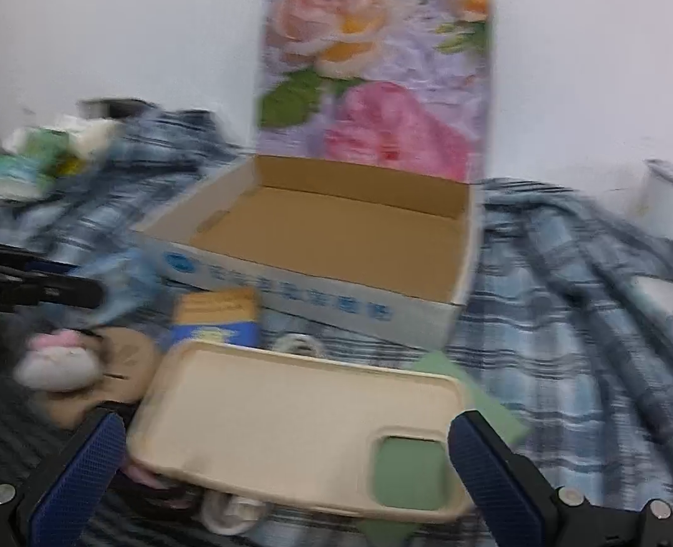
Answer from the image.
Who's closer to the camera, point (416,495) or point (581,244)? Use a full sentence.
Comparing point (416,495) and point (581,244), the smaller distance from the camera belongs to point (416,495).

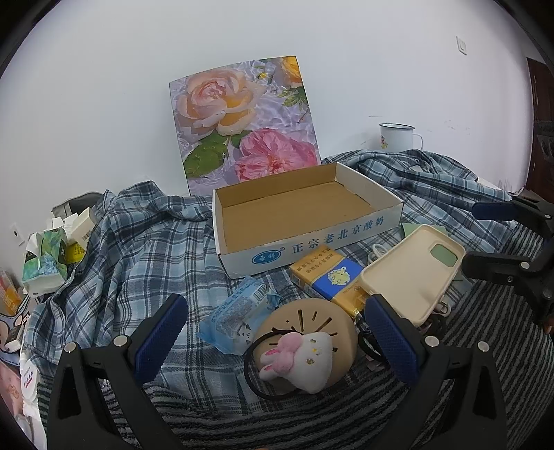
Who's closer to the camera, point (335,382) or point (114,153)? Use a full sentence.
Comparing point (335,382) and point (114,153), the smaller distance from the camera belongs to point (335,382).

